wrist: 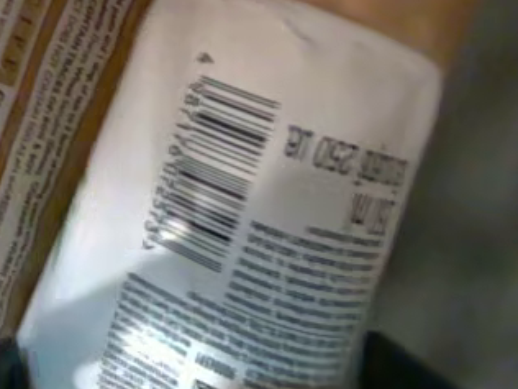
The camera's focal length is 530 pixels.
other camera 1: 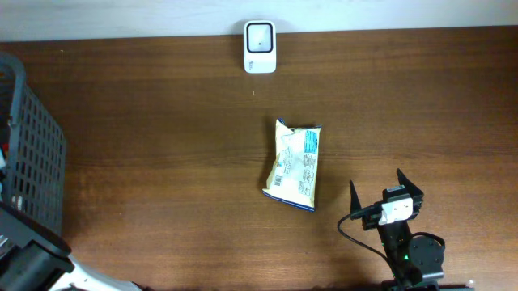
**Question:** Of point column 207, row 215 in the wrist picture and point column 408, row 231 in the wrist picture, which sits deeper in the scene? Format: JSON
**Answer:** {"estimate": "point column 408, row 231 in the wrist picture"}

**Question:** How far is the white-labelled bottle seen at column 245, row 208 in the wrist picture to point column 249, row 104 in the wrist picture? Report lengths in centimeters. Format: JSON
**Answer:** {"estimate_cm": 1.4}

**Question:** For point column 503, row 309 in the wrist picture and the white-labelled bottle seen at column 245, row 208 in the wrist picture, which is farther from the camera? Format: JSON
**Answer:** {"estimate": "point column 503, row 309 in the wrist picture"}

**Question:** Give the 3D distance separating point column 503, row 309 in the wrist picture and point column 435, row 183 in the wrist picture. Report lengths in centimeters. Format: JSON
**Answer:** {"estimate_cm": 2.9}

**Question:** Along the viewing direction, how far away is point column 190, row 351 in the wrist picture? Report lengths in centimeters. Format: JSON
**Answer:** {"estimate_cm": 7.7}

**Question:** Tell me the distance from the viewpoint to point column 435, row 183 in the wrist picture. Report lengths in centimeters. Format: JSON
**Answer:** {"estimate_cm": 11.3}

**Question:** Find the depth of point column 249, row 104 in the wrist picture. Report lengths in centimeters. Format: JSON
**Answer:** {"estimate_cm": 7.1}

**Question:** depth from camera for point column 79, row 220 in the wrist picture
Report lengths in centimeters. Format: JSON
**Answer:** {"estimate_cm": 8.2}

